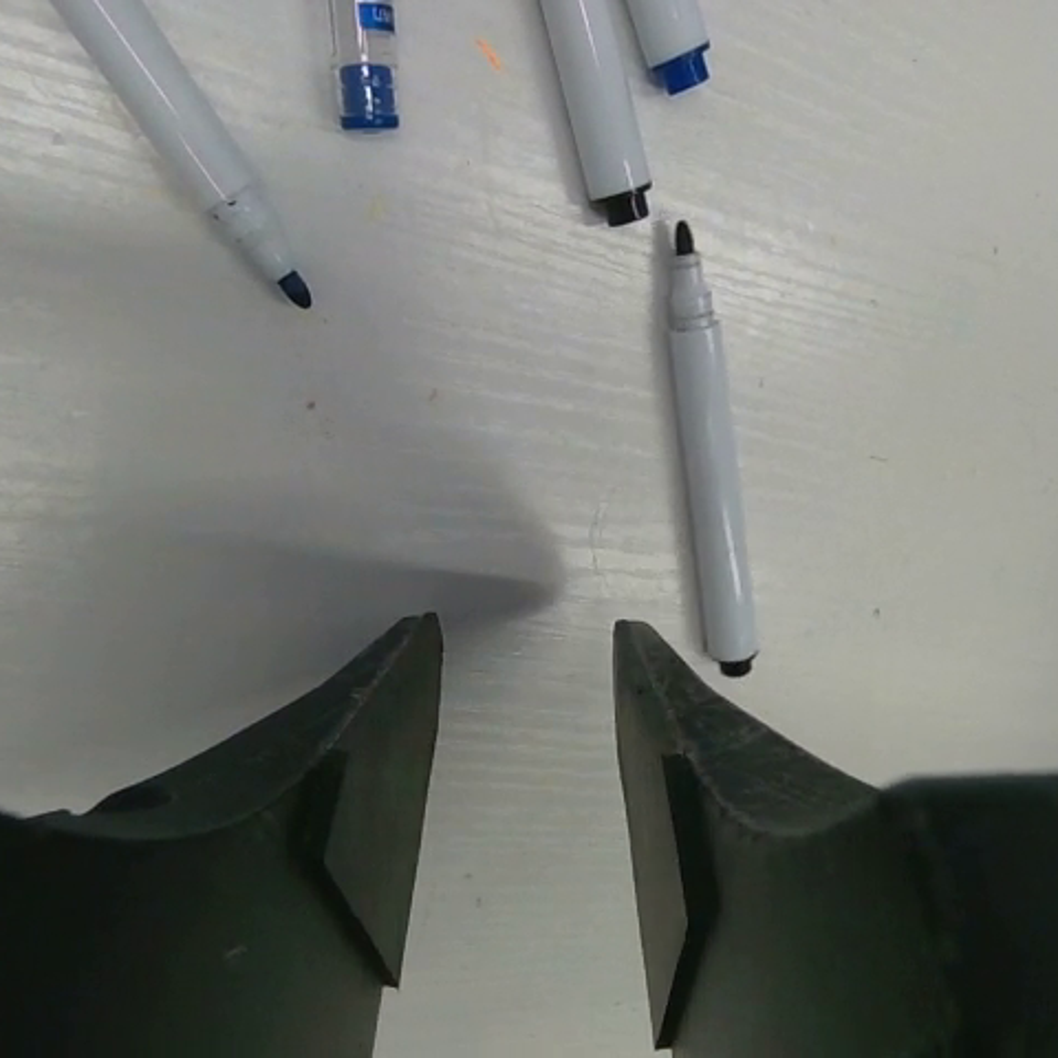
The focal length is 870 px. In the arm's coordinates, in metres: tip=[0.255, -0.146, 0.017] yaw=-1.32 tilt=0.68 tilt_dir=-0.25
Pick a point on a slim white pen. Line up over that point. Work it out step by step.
Slim white pen: pixel (697, 347)
Spot straight below the gripper: (507, 615)
Offset right in the image ≈ 0.036 m
Offset up in the image ≈ 0.047 m
Image right, in the arm's axes = (cos(yaw), sin(yaw)) = (cos(-1.32), sin(-1.32)) = (0.248, -0.969)
Image up, in the arm's axes = (-sin(yaw), cos(yaw)) = (0.969, 0.248)
Move = offset right × image right + offset up × image up = 0.036 × (0.248, -0.969) + 0.047 × (0.969, 0.248) = (0.054, -0.023) m
Target = tip + move = (0.255, -0.146) + (0.054, -0.023) = (0.309, -0.169) m
Length of the move = √(0.054² + (-0.023)²) = 0.059 m
Lined up before the move (within 0.02 m)? 0.059 ≥ 0.02, so no
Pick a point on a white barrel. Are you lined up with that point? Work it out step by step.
White barrel: pixel (594, 122)
Spot straight below the gripper: (507, 615)
Offset right in the image ≈ 0.014 m
Offset up in the image ≈ 0.081 m
Image right, in the arm's axes = (cos(yaw), sin(yaw)) = (cos(-1.32), sin(-1.32)) = (0.248, -0.969)
Image up, in the arm's axes = (-sin(yaw), cos(yaw)) = (0.969, 0.248)
Move = offset right × image right + offset up × image up = 0.014 × (0.248, -0.969) + 0.081 × (0.969, 0.248) = (0.082, 0.007) m
Target = tip + move = (0.255, -0.146) + (0.082, 0.007) = (0.337, -0.139) m
Length of the move = √(0.082² + 0.007²) = 0.082 m
Lined up (within 0.02 m)? 0.082 ≥ 0.02, so no
